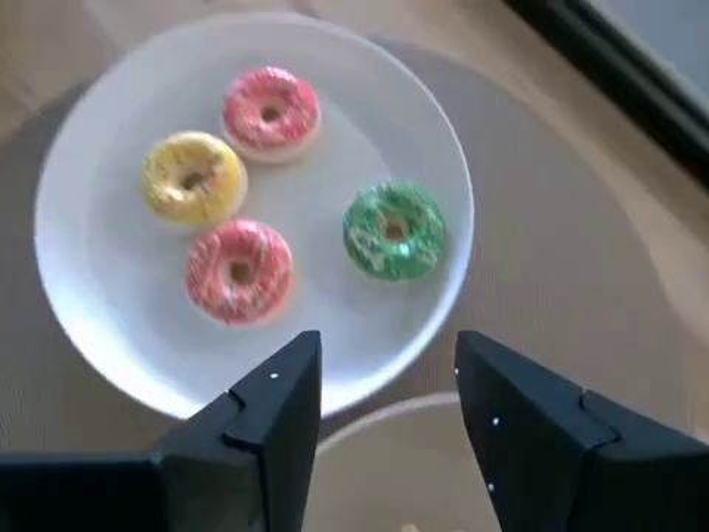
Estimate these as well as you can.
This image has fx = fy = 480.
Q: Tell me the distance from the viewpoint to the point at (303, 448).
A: Looks like 82 millimetres.
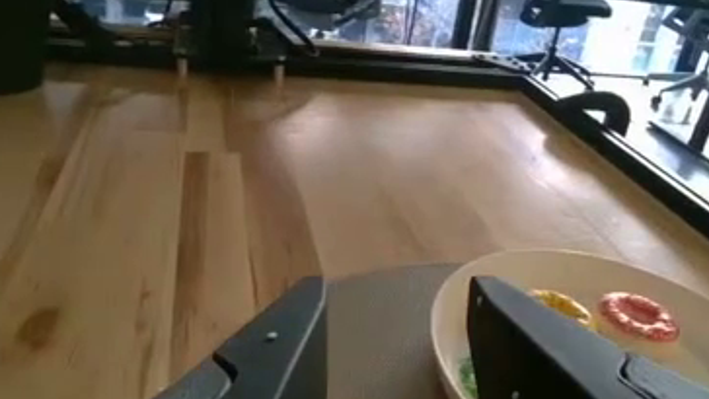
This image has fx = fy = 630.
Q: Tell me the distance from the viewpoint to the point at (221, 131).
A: Looks like 571 millimetres.
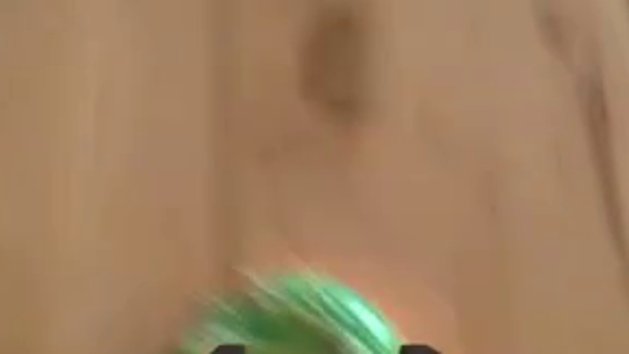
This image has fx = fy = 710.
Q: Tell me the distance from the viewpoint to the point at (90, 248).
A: Looks like 155 millimetres.
